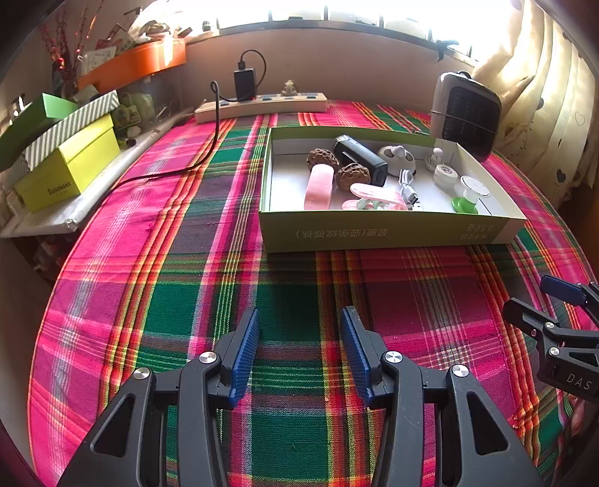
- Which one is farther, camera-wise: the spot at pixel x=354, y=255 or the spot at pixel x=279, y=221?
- the spot at pixel x=354, y=255
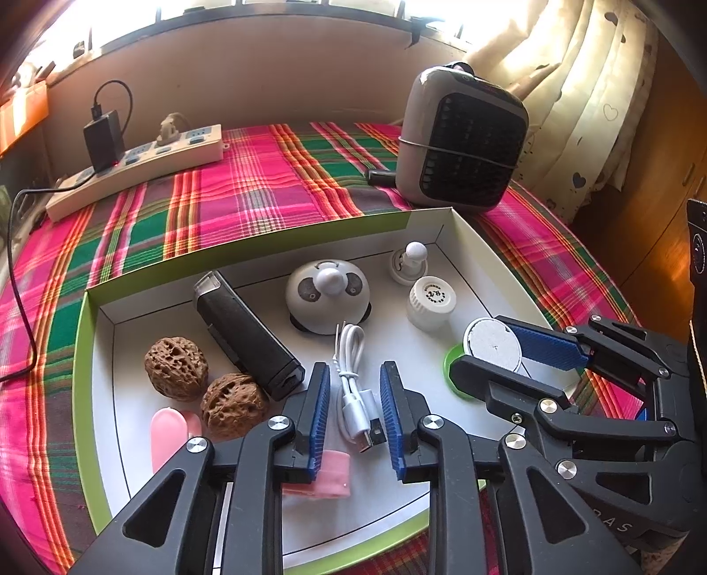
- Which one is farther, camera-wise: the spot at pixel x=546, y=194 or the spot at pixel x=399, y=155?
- the spot at pixel x=546, y=194
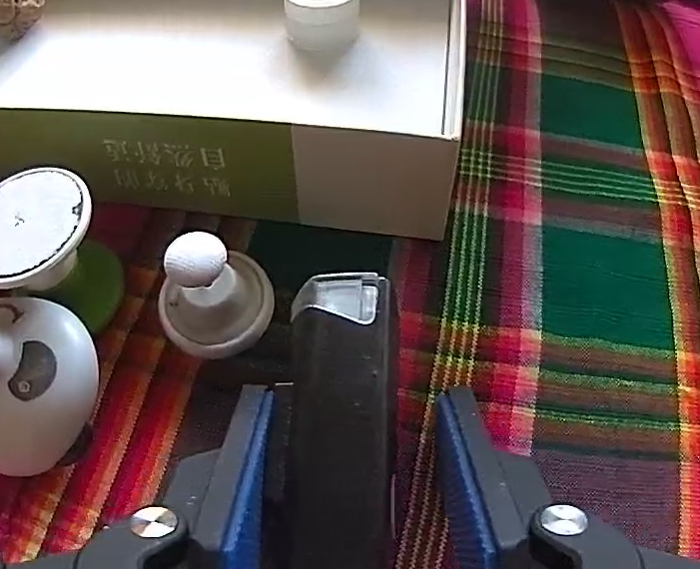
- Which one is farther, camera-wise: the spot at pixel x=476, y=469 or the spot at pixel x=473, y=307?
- the spot at pixel x=473, y=307
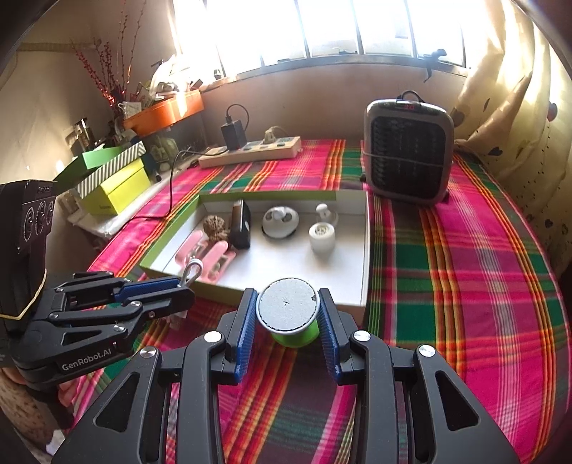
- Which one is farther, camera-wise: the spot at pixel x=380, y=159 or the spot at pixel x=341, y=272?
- the spot at pixel x=380, y=159
